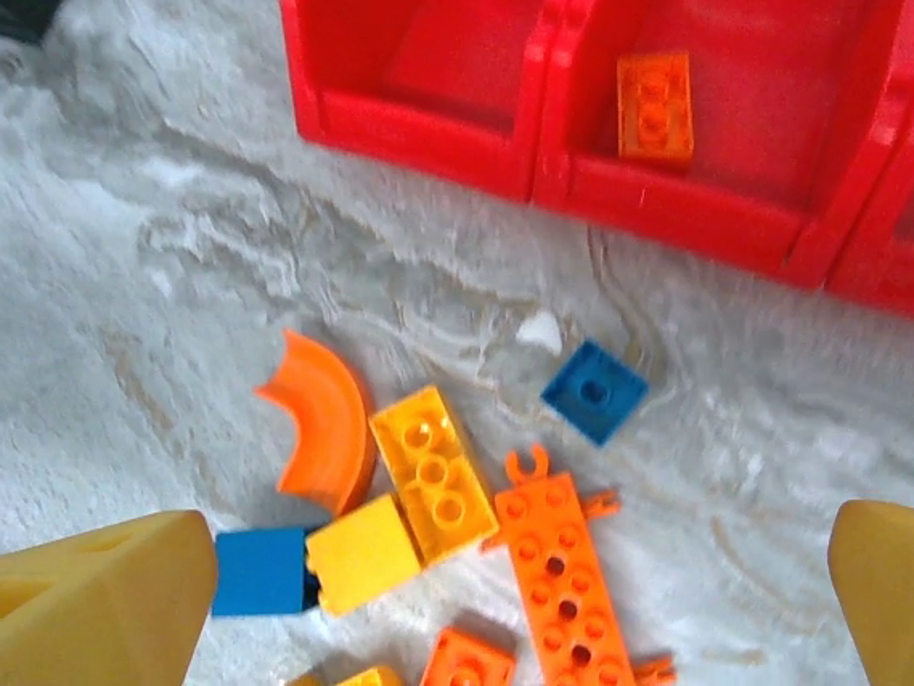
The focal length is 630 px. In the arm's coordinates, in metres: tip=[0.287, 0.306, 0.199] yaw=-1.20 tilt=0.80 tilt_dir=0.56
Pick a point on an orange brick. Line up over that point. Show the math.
Orange brick: at (654, 95)
Spot straight below the gripper: (603, 526)
Offset right in the image ≈ 0.036 m
Offset up in the image ≈ 0.181 m
Image right, in the arm's axes = (cos(yaw), sin(yaw)) = (cos(-1.20), sin(-1.20)) = (0.362, -0.932)
Image up, in the arm's axes = (-sin(yaw), cos(yaw)) = (0.932, 0.362)
Move = offset right × image right + offset up × image up = 0.036 × (0.362, -0.932) + 0.181 × (0.932, 0.362) = (0.182, 0.032) m
New position = tip + move = (0.287, 0.306) + (0.182, 0.032) = (0.469, 0.338) m
Distance to move = √(0.182² + 0.032²) = 0.185 m
Lined up already (within 0.02 m)? 0.185 ≥ 0.02, so no
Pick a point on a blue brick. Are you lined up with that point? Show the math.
Blue brick: at (595, 389)
Spot straight below the gripper: (603, 526)
Offset right in the image ≈ 0.002 m
Offset up in the image ≈ 0.052 m
Image right, in the arm's axes = (cos(yaw), sin(yaw)) = (cos(-1.20), sin(-1.20)) = (0.362, -0.932)
Image up, in the arm's axes = (-sin(yaw), cos(yaw)) = (0.932, 0.362)
Move = offset right × image right + offset up × image up = 0.002 × (0.362, -0.932) + 0.052 × (0.932, 0.362) = (0.049, 0.017) m
New position = tip + move = (0.287, 0.306) + (0.049, 0.017) = (0.336, 0.323) m
Distance to move = √(0.049² + 0.017²) = 0.052 m
Lined up (within 0.02 m)? 0.052 ≥ 0.02, so no
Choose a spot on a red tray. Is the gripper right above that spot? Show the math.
Red tray: at (797, 12)
Spot straight below the gripper: (603, 526)
Offset right in the image ≈ 0.108 m
Offset up in the image ≈ 0.232 m
Image right, in the arm's axes = (cos(yaw), sin(yaw)) = (cos(-1.20), sin(-1.20)) = (0.362, -0.932)
Image up, in the arm's axes = (-sin(yaw), cos(yaw)) = (0.932, 0.362)
Move = offset right × image right + offset up × image up = 0.108 × (0.362, -0.932) + 0.232 × (0.932, 0.362) = (0.255, -0.017) m
New position = tip + move = (0.287, 0.306) + (0.255, -0.017) = (0.542, 0.289) m
Distance to move = √(0.255² + (-0.017)²) = 0.256 m
Lined up (within 0.02 m)? 0.256 ≥ 0.02, so no
